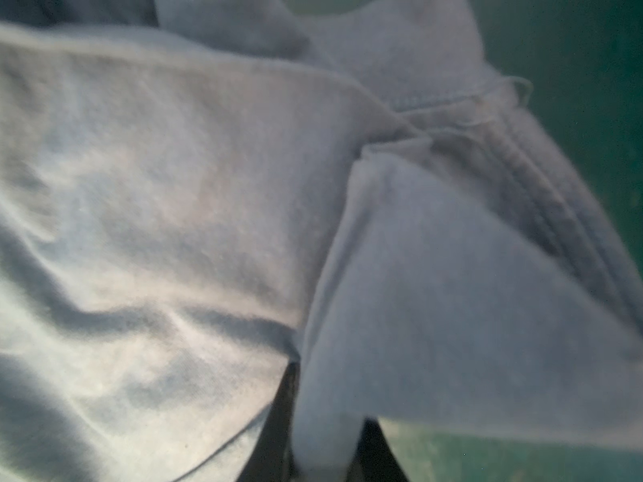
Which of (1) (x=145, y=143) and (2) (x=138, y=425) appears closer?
(1) (x=145, y=143)

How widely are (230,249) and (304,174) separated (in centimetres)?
3.3

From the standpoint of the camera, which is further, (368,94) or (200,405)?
(200,405)

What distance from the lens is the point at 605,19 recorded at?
6.6 centimetres

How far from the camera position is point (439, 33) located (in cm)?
7.0

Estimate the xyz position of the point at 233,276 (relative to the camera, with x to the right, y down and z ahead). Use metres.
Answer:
(-0.029, 0.011, 0.089)

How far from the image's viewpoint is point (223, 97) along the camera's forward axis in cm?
7.0

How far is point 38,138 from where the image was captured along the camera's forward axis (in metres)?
0.070

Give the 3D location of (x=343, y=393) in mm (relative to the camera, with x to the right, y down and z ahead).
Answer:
(6, 38, 73)

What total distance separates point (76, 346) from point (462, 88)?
0.147 metres

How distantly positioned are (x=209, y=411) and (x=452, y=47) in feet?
0.454

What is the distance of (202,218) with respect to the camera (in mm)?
81

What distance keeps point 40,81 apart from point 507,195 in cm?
13.1

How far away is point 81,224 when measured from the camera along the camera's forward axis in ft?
0.259

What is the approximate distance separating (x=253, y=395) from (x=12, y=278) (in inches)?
3.54

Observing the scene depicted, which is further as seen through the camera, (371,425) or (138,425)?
(138,425)

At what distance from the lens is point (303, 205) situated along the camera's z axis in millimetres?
82

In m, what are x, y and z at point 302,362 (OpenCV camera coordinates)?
(-0.006, 0.038, 0.093)

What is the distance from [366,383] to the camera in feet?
0.251

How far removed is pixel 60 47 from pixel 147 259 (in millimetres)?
56

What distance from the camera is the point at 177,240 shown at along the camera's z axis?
0.082 m
